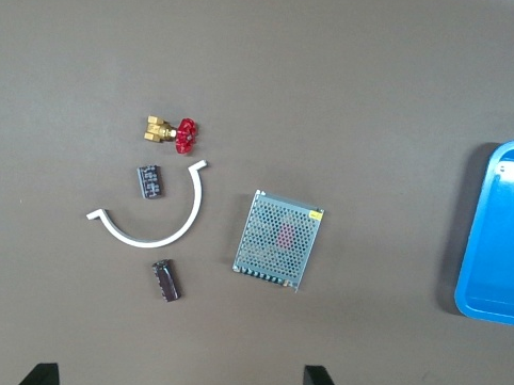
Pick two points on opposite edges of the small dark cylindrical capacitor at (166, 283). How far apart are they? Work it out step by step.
Physical size ≈ 6.7 cm
Opposite edges: (160, 260), (172, 301)
Size in pixels = √((172 − 160)² + (301 − 260)²) = 43 px
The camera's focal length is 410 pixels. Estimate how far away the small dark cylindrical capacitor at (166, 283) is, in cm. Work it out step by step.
Depth = focal length × physical size ÷ size in pixels = 410 × 6.7 ÷ 43 = 63.9 cm
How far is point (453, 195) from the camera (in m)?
0.619
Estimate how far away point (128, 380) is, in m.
0.690
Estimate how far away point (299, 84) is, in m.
0.609
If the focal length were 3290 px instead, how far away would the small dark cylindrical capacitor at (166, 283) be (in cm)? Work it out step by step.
Depth = focal length × physical size ÷ size in pixels = 3290 × 6.7 ÷ 43 = 512.6 cm
